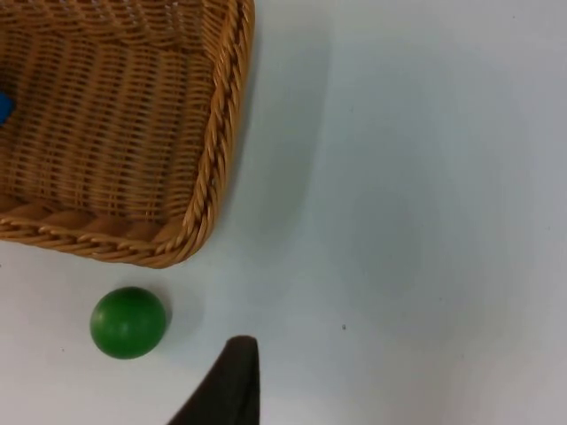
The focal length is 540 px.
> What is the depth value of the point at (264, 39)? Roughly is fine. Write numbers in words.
forty centimetres
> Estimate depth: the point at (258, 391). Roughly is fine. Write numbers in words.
eleven centimetres
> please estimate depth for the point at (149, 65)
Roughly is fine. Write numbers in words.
thirty-eight centimetres
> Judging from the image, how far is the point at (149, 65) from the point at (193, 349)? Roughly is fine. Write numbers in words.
twenty centimetres
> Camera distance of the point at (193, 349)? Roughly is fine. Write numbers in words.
thirty-five centimetres
